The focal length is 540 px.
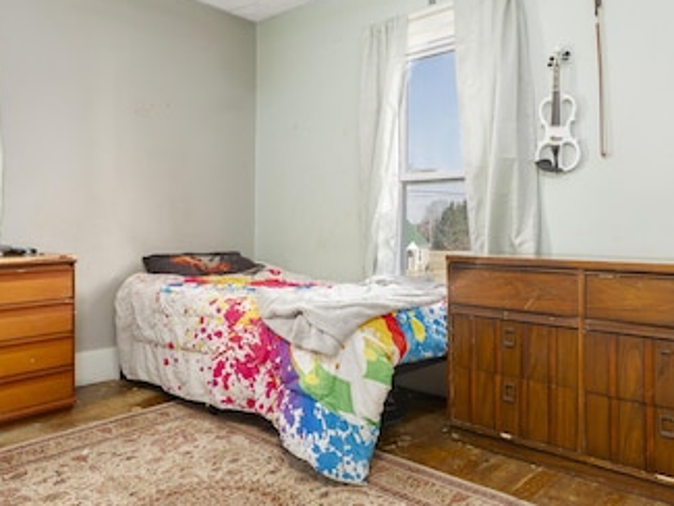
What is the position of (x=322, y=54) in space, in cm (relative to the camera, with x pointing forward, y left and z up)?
(380, 9, 144)

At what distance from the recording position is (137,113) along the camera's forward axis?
12.0 ft

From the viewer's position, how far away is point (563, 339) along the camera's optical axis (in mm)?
2060

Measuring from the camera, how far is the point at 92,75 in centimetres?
347

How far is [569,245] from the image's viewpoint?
260 centimetres

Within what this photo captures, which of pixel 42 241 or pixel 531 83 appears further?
pixel 42 241

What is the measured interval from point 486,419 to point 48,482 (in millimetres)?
1724

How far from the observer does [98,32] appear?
11.4 ft

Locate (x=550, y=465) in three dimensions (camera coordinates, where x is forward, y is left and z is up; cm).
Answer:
(214, -87, -85)

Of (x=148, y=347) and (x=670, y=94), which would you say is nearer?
(x=670, y=94)

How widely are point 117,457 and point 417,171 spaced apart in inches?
88.0

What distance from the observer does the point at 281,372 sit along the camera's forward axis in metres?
2.41

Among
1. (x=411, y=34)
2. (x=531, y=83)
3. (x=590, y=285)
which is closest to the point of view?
(x=590, y=285)

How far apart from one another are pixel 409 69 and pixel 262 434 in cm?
234

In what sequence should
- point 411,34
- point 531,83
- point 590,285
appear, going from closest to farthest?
point 590,285
point 531,83
point 411,34

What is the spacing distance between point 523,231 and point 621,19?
43.9 inches

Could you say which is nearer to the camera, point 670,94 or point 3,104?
point 670,94

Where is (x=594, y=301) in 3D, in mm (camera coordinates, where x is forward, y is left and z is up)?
(1962, -982, -182)

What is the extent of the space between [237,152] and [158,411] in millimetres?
2039

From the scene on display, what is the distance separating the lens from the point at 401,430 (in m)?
2.64

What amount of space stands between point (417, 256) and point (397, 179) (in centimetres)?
64

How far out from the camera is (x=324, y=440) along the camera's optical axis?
6.98ft

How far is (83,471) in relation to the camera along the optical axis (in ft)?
7.47
